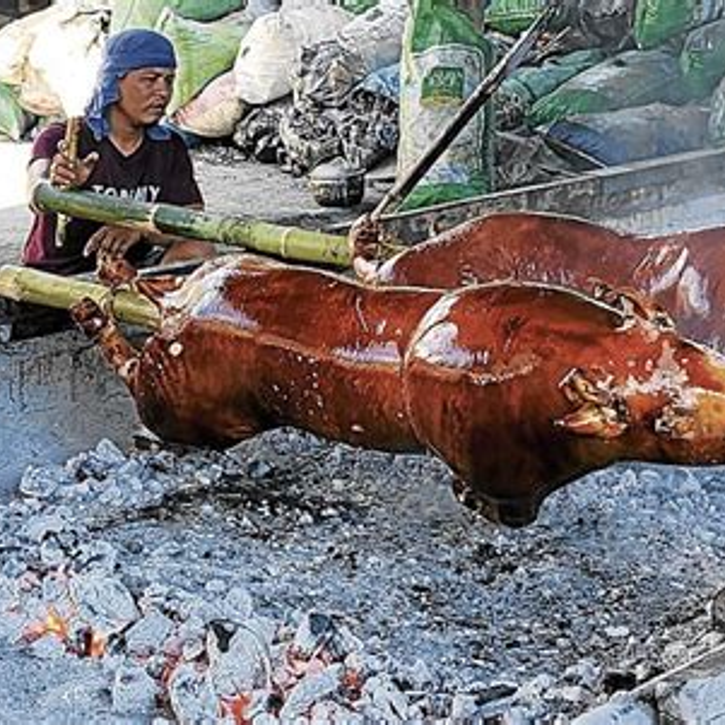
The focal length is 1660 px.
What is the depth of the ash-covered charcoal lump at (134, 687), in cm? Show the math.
Opposite edges: (109, 690), (159, 690)
Physical span: about 9.4 cm
Apparent span = 159 - 109 = 50 px
Distance from the camera = focal length * physical span / apparent span = 1660 * 9.4 / 50 = 312.1 cm
